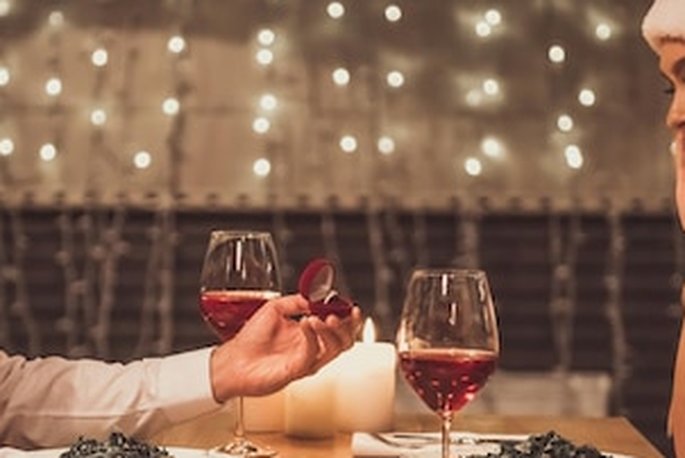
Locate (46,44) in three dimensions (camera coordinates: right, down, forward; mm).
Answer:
(-990, -618, 6218)

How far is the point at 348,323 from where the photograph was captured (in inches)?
92.5

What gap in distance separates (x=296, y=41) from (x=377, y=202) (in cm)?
60

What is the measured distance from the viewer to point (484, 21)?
20.4 feet

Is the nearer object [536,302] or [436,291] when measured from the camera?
[436,291]

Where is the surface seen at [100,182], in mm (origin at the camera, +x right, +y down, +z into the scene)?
(-818, -157, 6280)

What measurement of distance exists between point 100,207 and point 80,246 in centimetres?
16

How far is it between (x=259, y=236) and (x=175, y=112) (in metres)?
3.80

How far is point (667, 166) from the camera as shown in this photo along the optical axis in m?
6.27

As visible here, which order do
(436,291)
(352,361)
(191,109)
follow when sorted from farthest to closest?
1. (191,109)
2. (352,361)
3. (436,291)

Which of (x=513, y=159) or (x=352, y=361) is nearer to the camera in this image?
(x=352, y=361)

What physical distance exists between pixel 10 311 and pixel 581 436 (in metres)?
4.04

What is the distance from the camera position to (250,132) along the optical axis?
6.23 meters

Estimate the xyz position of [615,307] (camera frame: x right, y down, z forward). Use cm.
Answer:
(94, 27, 638)

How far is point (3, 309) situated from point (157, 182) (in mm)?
688

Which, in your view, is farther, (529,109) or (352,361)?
(529,109)

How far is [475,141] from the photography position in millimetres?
6254

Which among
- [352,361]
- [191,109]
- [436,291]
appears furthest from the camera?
[191,109]

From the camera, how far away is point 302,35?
6.19 metres

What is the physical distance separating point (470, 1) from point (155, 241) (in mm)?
1331

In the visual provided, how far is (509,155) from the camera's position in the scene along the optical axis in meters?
6.27

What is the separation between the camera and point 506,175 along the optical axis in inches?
247

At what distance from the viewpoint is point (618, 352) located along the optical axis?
20.9 ft
